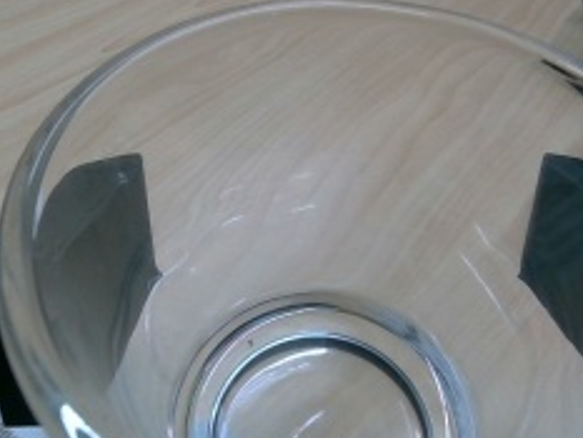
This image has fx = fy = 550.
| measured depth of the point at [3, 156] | 11 inches |
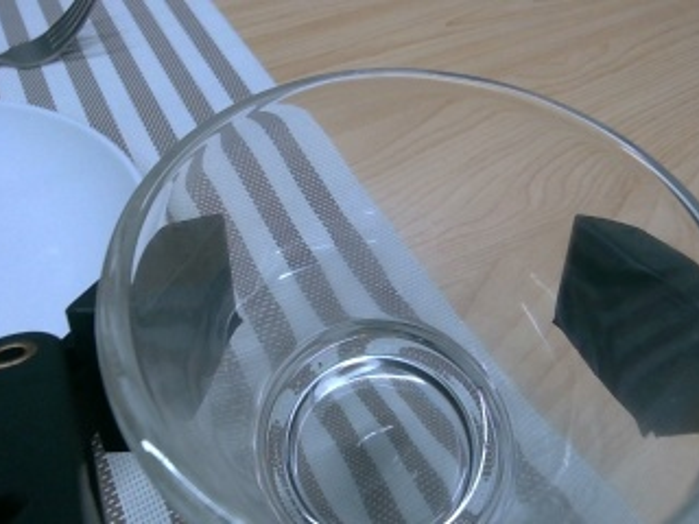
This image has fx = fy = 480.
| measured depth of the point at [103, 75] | 10 inches |
